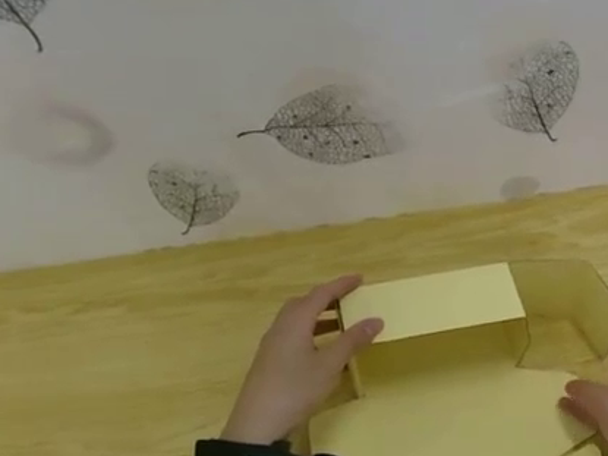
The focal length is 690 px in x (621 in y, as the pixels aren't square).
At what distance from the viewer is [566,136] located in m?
0.637

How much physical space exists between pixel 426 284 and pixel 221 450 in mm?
207

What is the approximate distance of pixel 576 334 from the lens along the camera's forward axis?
23.32 inches

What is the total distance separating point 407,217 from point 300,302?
247 millimetres

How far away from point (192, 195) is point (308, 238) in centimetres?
12.7

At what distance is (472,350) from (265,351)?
202mm

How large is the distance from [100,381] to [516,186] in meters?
0.452

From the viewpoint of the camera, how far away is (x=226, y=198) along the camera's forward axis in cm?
68.6

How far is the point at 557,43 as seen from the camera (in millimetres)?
550

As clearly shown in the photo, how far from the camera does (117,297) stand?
0.719m

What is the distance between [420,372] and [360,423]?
0.072 metres

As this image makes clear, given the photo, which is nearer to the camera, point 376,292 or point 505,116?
point 376,292

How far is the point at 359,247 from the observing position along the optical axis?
0.717 metres

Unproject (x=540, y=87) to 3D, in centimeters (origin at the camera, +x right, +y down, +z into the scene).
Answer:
(20.2, -13.5, 58.4)

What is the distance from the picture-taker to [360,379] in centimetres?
59.0

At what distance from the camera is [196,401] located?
60.9 cm

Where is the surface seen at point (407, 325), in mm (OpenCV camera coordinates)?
(79, 83, 528)

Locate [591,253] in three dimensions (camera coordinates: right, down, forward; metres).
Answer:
(0.282, 0.025, 0.649)

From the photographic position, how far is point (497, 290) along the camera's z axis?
52.7 cm

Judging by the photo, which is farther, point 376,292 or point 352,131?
point 352,131
